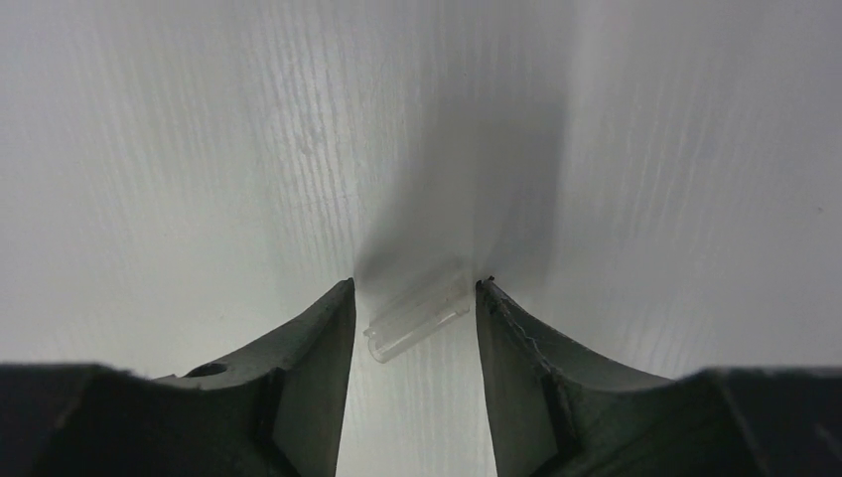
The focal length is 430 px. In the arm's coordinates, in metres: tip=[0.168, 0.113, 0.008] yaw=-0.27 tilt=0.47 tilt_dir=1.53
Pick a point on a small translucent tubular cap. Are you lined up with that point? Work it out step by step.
Small translucent tubular cap: at (434, 300)
Where the gripper would land: (415, 282)
Gap right in the picture ≈ 0.007 m
Gap up in the picture ≈ -0.007 m
Picture right, in the arm's axes = (cos(yaw), sin(yaw)) = (cos(-0.27), sin(-0.27)) = (0.964, -0.267)
Picture up, in the arm's axes = (-sin(yaw), cos(yaw)) = (0.267, 0.964)
Move = gap right × picture right + gap up × picture up = 0.007 × (0.964, -0.267) + (-0.007) × (0.267, 0.964) = (0.005, -0.009) m
Target = tip + move = (0.168, 0.113) + (0.005, -0.009) = (0.173, 0.104) m
Distance to move = √(0.005² + (-0.009)²) = 0.010 m
Lined up (within 0.02 m)? 0.010 < 0.02, so yes
